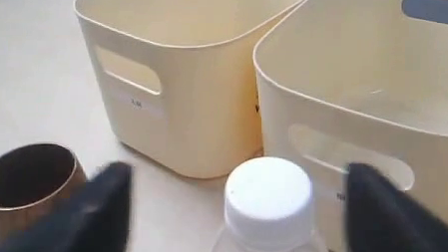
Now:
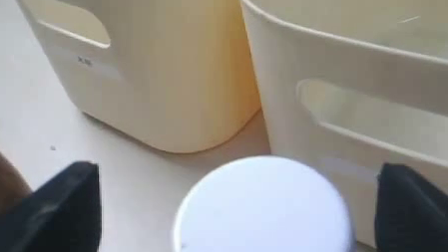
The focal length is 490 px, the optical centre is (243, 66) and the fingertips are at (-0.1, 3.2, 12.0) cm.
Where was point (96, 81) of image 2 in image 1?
[142, 118]
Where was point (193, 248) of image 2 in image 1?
[237, 193]
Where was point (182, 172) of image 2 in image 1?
[197, 193]
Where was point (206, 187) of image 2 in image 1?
[241, 170]
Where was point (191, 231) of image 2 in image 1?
[234, 185]
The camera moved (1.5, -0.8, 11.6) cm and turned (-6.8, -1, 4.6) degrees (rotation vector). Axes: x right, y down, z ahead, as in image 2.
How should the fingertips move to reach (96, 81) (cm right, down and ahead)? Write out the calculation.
Same point in image 1: (142, 118)
Lens distortion: small
Corrected for the turn = (142, 118) rotated by (6.8, 1, -4.6) degrees = (154, 67)
Parallax in x = 154 - 96 = 58 px
Pixels from centre = 154 - 243 = -89 px
Depth = (focal length * move right - pixels from centre * move ahead) / parallax = (490 * 1.5 - (-89) * 11.6) / 58 = (735 - (-1032.4)) / 58 = 1767.4 / 58 = 30.5 cm
Right of the camera = (x - centre x) * depth / focal length = (96 - 243) * 30.5 / 490 = -9.2 cm
Down from the camera = (y - centre y) * depth / focal length = (81 - 66) * 30.5 / 490 = 0.9 cm
From the fingertips = (right, down, depth) - fingertips = (-9.2, 0.9, 30.5) - (-0.1, 3.2, 12.0) = (-9.1, -2.3, 18.5) cm
Would the fingertips close on that exact spot? no
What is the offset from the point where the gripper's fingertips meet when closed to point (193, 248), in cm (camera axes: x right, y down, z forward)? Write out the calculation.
Same point in image 1: (237, 193)
Lens distortion: small
Corrected for the turn = (237, 193) rotated by (6.8, 1, -4.6) degrees = (253, 132)
Parallax in y = 132 - 248 = -116 px
Pixels from centre = 132 - 66 = 66 px
Depth = (focal length * move down - pixels from centre * move ahead) / parallax = (490 * (-0.8) - 66 * 11.6) / (-116) = (-392 - 765.6) / (-116) = -1157.6 / (-116) = 10.0 cm
Right of the camera = (x - centre x) * depth / focal length = (193 - 243) * 10.0 / 490 = -1.0 cm
Down from the camera = (y - centre y) * depth / focal length = (248 - 66) * 10.0 / 490 = 3.7 cm
From the fingertips = (right, down, depth) - fingertips = (-1.0, 3.7, 10.0) - (-0.1, 3.2, 12.0) = (-0.9, 0.5, -2.0) cm
Would the fingertips close on that exact spot? yes
